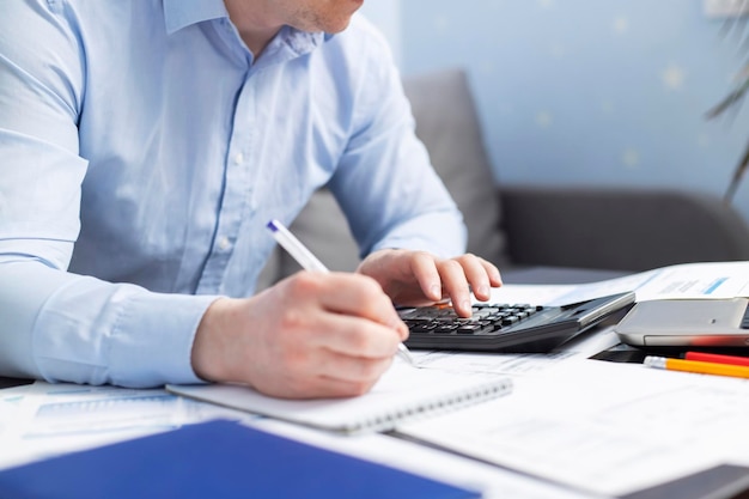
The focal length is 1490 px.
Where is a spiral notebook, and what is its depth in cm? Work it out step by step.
Pixel: (367, 407)
Edges: (169, 390), (509, 390)
Apparent span = 509 − 169 = 340 px
Physical span ≈ 20.4 cm
Distance = focal length × physical span ÷ apparent span = 1490 × 20.4 ÷ 340 = 89.4 cm
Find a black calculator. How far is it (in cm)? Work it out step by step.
Pixel: (509, 326)
Edges: (410, 333), (631, 306)
Apparent span = √((631 − 410)² + (333 − 306)²) = 223 px
Physical span ≈ 15.8 cm
Distance = focal length × physical span ÷ apparent span = 1490 × 15.8 ÷ 223 = 105.6 cm
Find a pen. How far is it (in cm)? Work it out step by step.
Pixel: (314, 265)
Edges: (269, 221), (415, 364)
Apparent span = √((415 − 269)² + (364 − 221)²) = 204 px
Physical span ≈ 13.3 cm
Distance = focal length × physical span ÷ apparent span = 1490 × 13.3 ÷ 204 = 97.1 cm
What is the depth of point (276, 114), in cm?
137.2
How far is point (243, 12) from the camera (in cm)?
130.5
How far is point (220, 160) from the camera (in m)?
1.302
